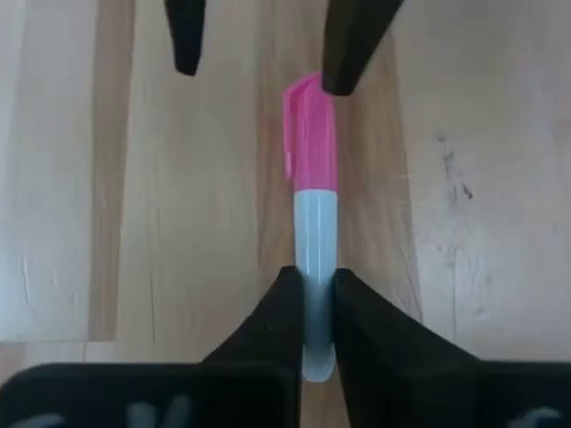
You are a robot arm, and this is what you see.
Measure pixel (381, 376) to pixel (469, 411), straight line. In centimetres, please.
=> 2.5 centimetres
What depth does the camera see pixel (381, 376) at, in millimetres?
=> 63 millimetres
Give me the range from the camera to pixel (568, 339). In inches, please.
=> 3.8 inches
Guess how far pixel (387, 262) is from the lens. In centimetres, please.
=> 10.3 centimetres
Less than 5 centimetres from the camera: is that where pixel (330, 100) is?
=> no
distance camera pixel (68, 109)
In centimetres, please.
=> 11.9 centimetres
